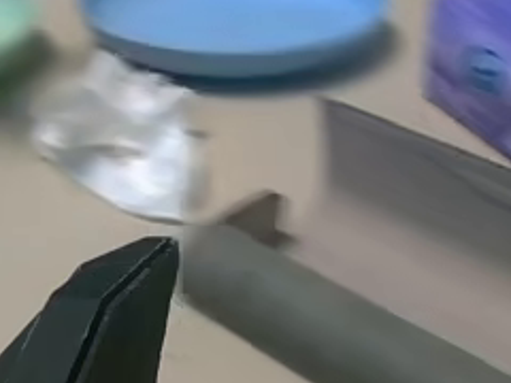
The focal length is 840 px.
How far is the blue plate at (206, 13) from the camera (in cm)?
50.5
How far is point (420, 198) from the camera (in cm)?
31.4
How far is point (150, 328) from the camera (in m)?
0.108
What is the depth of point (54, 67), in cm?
46.1
